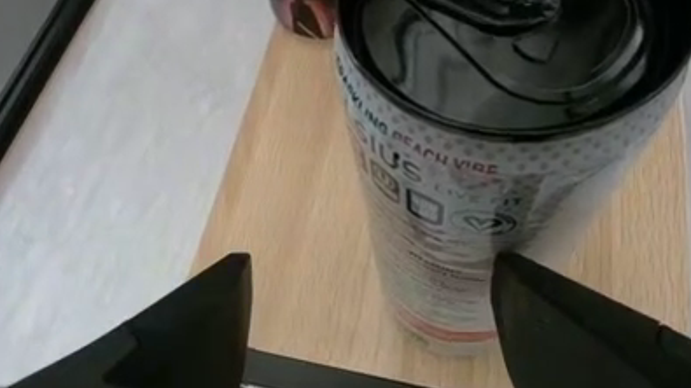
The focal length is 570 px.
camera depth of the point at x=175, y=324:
0.074 metres
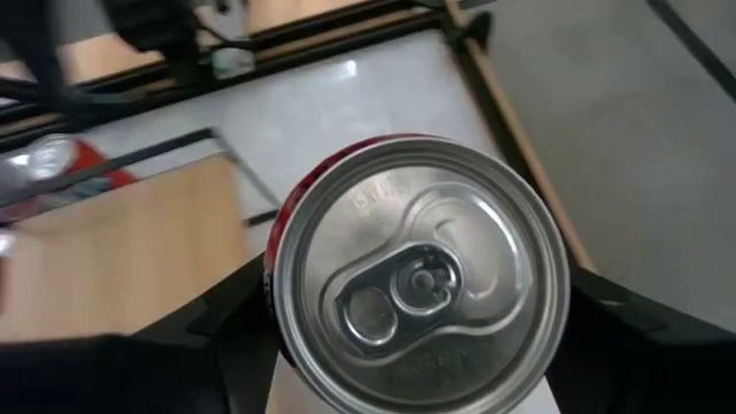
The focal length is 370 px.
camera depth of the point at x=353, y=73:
0.536 metres
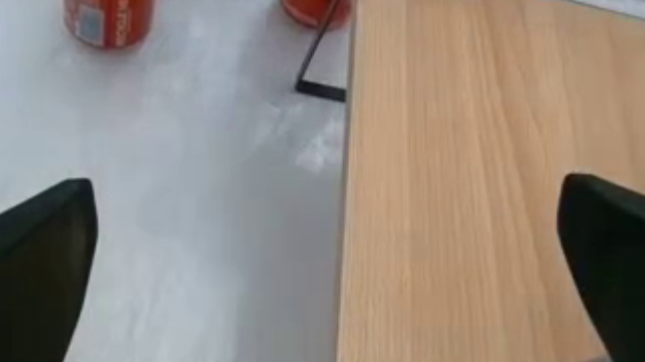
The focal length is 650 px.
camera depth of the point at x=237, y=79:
0.484 metres
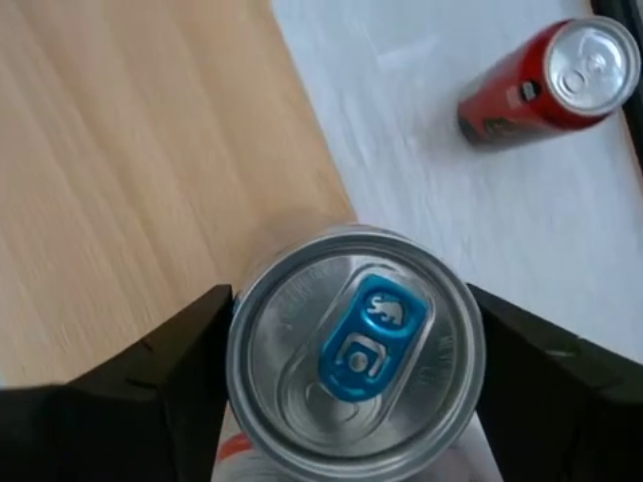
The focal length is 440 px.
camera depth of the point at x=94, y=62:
0.205 metres
